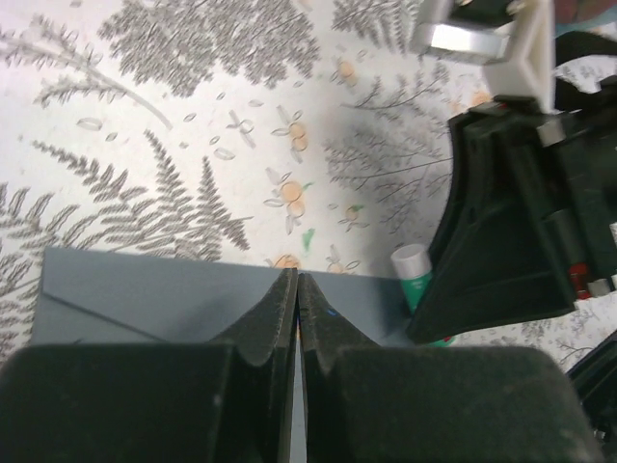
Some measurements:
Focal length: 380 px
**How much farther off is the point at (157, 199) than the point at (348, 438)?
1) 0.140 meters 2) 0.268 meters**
1

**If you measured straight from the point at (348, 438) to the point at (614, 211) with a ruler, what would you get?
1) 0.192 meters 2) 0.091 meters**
1

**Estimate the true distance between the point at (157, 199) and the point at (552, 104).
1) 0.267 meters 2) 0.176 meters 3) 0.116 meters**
2

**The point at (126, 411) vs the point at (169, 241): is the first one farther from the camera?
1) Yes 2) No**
2

